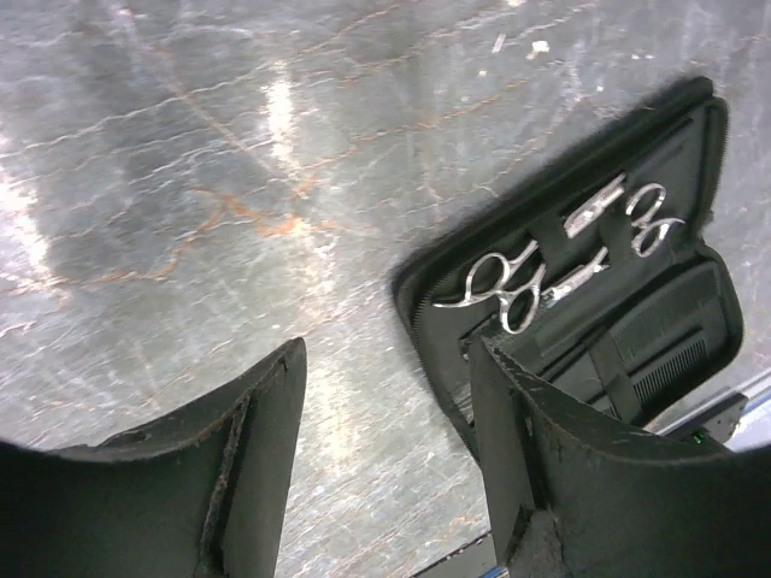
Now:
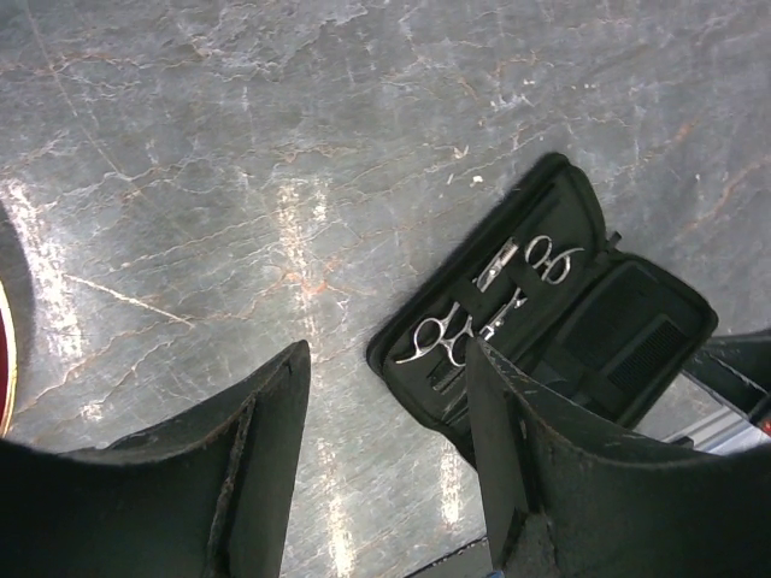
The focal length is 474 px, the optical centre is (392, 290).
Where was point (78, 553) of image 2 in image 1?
on the gripper
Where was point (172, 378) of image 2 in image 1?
[46, 379]
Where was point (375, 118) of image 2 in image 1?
out of view
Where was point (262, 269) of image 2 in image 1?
[181, 196]
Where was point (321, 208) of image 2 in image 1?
[280, 88]
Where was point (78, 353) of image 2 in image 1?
out of view
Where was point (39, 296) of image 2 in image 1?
out of view
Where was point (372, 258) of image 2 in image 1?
[371, 176]
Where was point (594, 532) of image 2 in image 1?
on the gripper
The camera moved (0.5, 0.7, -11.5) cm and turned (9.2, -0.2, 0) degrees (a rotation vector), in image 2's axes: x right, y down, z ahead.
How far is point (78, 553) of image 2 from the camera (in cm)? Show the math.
Match in image 1: it moves with the camera, so can't triangulate
Estimated depth ≈ 4.5 cm
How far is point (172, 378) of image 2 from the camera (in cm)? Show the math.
Match in image 1: (46, 379)
Lens distortion: small
Corrected for the turn = (46, 379) rotated by (-9.2, 0.2, 0) degrees = (33, 461)
Shift in x = 33 - 172 = -139 px
Pixels from centre = 33 - 392 = -359 px
Depth = (focal length · move right - pixels from centre · move ahead) / shift = (474 · 0.5 - (-359) · (-11.5)) / (-139) = (237 - 4128.5) / (-139) = -3891.5 / (-139) = 28.0 cm
